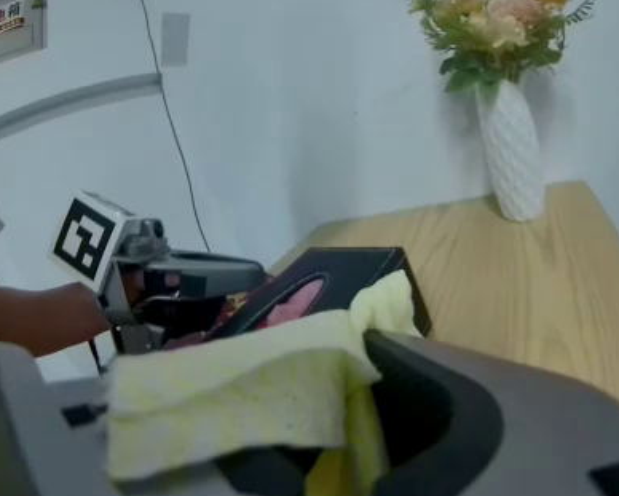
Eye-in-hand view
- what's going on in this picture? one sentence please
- a gripper holds a pale yellow cloth near a dark box on a wooden table, with another gripper device on the left and a white vase of flowers at the back.
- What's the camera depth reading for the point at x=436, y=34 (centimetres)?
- Roughly 18.9 cm.
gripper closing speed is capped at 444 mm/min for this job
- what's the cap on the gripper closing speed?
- the gripper closing speed is capped at 444 mm/min.
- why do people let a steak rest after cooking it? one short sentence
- resting helps the meat hold on to its juices when it's cut.
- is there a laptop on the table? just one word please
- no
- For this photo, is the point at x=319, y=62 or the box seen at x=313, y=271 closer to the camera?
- The box seen at x=313, y=271.
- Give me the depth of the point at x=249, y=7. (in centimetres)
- Roughly 45.7 cm.
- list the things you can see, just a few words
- yellow cloth, dark box, grippers, vase of flowers, wooden table
